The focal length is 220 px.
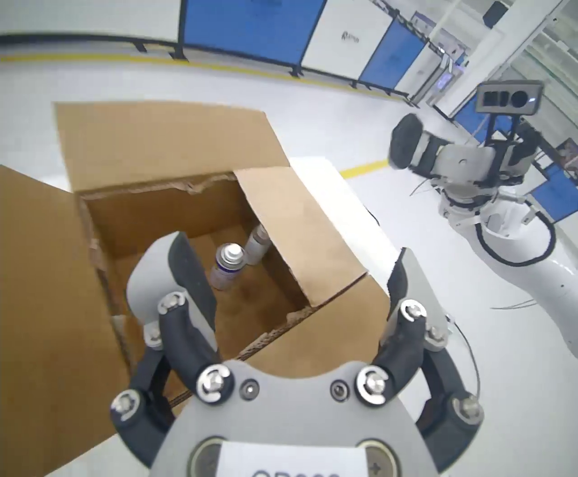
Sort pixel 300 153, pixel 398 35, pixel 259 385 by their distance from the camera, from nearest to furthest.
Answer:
1. pixel 259 385
2. pixel 300 153
3. pixel 398 35

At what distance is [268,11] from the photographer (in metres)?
1.960

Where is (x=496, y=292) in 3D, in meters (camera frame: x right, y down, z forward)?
(1.939, 0.513, 1.948)

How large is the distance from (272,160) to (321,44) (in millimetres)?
3229

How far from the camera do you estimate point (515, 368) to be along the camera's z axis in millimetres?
1456

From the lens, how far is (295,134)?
2.017 meters

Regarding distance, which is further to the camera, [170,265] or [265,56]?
[265,56]

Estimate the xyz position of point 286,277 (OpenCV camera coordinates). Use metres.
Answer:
(-0.012, 0.075, 0.427)

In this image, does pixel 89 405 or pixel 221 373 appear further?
pixel 89 405

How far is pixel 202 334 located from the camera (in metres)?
0.083

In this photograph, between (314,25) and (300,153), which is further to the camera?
(314,25)

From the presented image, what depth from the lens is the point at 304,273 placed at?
0.290 m

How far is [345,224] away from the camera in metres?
0.624

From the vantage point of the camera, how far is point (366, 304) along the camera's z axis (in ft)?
0.963

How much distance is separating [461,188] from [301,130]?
210.0 cm

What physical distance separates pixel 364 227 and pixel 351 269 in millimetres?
360

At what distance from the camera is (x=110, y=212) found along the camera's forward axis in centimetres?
25.9

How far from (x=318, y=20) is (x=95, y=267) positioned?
10.849ft

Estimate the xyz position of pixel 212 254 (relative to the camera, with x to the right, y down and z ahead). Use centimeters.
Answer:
(-15.4, 3.0, 40.9)

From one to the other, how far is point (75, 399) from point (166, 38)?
2.556 meters

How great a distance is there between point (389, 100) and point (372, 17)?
5.281 ft

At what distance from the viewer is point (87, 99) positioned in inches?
49.45

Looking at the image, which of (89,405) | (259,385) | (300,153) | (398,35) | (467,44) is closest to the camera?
(259,385)
